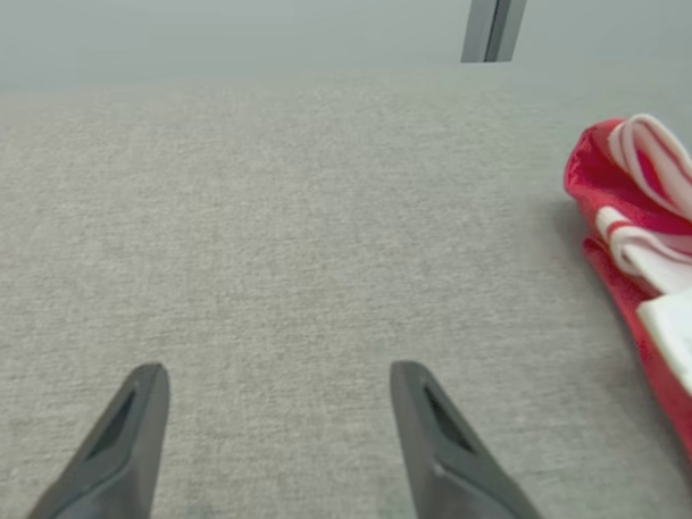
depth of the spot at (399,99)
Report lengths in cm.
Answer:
31.7 centimeters.
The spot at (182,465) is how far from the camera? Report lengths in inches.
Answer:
5.2 inches.
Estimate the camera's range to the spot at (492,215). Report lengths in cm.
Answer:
21.9 centimeters.
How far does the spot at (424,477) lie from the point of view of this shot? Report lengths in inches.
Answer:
3.2 inches.
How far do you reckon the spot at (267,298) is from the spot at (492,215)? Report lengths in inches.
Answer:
3.7 inches.
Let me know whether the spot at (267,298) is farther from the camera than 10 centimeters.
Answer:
Yep.
